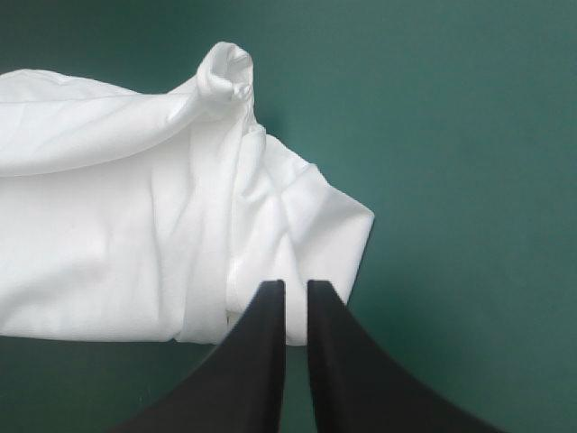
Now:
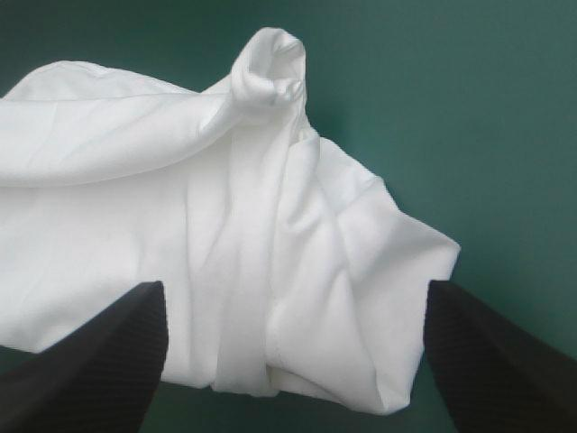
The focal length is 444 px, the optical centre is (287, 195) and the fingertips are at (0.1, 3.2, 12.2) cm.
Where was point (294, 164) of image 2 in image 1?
[246, 150]
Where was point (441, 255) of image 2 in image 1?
[360, 221]
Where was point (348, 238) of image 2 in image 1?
[289, 209]
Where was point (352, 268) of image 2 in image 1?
[293, 233]
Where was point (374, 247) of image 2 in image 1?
[310, 214]
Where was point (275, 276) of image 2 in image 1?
[233, 239]
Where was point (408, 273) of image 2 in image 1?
[336, 236]
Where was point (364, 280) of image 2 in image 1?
[303, 242]
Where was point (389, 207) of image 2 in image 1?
[320, 182]
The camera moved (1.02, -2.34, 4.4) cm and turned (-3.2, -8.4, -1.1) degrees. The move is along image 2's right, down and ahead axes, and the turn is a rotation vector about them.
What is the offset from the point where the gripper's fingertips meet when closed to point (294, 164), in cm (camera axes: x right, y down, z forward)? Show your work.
Same point in image 1: (246, 150)
Lens distortion: small
With the camera's turn undone = (246, 150) rotated by (3.2, 8.4, 1.1) degrees = (312, 125)
Parallax in y = 125 - 164 = -39 px
Pixels from centre = 125 - 195 = -70 px
Depth = (focal length · move down - pixels from centre · move ahead) / parallax = (444 · (-2.34) - (-70) · 4.4) / (-39) = (-1038.96 - (-308)) / (-39) = -730.96 / (-39) = 18.7 cm
Right of the camera = (x - centre x) · depth / focal length = (294 - 287) · 18.7 / 444 = 0.3 cm
Down from the camera = (y - centre y) · depth / focal length = (164 - 195) · 18.7 / 444 = -1.3 cm
Offset = (right, down, depth) - fingertips = (0.3, -1.3, 18.7) - (0.1, 3.2, 12.2) = (0.2, -4.5, 6.5) cm
If I closed now, would that point be between the fingertips? no
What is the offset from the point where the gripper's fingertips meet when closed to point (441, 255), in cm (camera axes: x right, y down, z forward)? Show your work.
Same point in image 1: (360, 221)
Lens distortion: small
With the camera's turn undone = (360, 221) rotated by (3.2, 8.4, 1.1) degrees = (429, 199)
Parallax in y = 199 - 255 = -56 px
Pixels from centre = 199 - 195 = 4 px
Depth = (focal length · move down - pixels from centre · move ahead) / parallax = (444 · (-2.34) - 4 · 4.4) / (-56) = (-1038.96 - 17.6) / (-56) = -1056.56 / (-56) = 18.9 cm
Right of the camera = (x - centre x) · depth / focal length = (441 - 287) · 18.9 / 444 = 6.6 cm
Down from the camera = (y - centre y) · depth / focal length = (255 - 195) · 18.9 / 444 = 2.6 cm
Offset = (right, down, depth) - fingertips = (6.6, 2.6, 18.9) - (0.1, 3.2, 12.2) = (6.5, -0.6, 6.7) cm
If I closed now, would that point be between the fingertips? no
